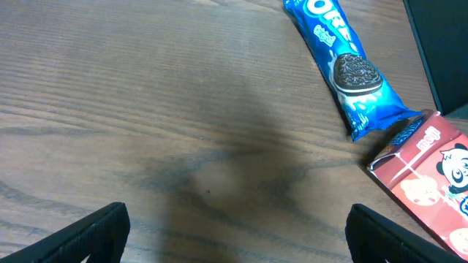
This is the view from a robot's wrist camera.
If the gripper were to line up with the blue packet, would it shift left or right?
right
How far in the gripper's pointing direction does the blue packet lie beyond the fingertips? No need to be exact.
12 centimeters
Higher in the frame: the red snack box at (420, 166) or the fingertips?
the red snack box at (420, 166)
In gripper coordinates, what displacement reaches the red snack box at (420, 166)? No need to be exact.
14 centimeters to the right, then 3 centimeters down, then 8 centimeters forward
